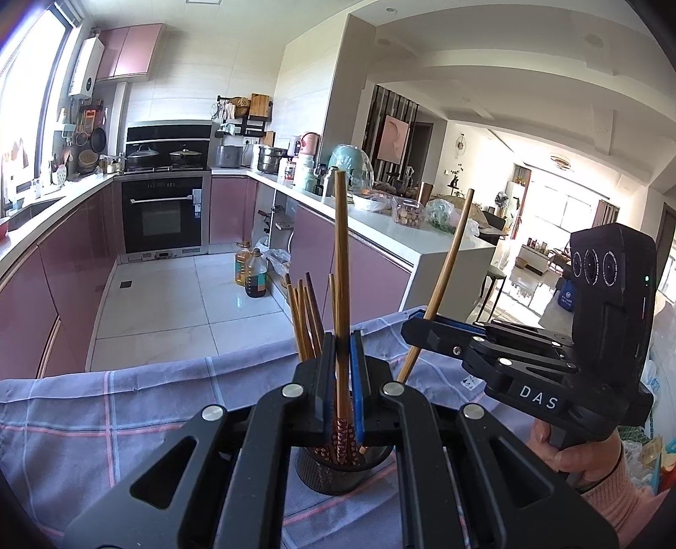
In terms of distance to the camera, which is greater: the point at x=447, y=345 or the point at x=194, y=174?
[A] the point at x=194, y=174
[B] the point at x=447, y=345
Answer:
A
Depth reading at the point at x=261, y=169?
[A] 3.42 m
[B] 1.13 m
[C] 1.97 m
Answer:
C
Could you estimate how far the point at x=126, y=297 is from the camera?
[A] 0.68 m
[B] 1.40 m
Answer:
B
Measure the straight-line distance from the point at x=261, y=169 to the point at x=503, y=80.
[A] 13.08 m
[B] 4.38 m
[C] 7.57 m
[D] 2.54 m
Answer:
D
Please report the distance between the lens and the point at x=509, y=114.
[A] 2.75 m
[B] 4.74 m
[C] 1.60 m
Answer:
A
